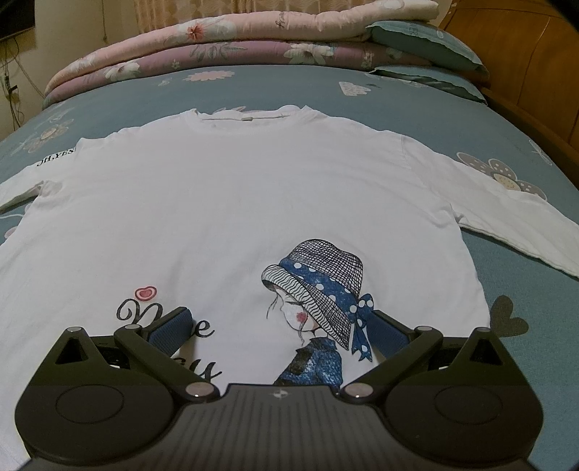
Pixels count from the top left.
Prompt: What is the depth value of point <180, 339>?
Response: 12.0cm

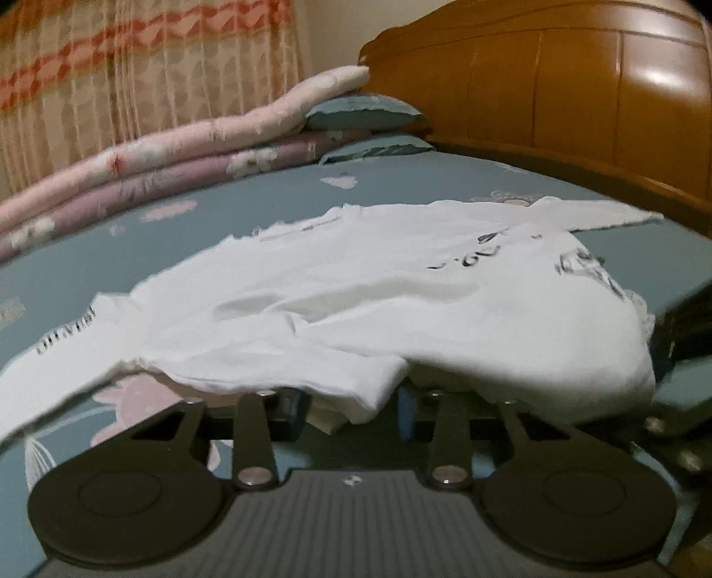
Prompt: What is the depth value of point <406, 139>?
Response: 108.6cm

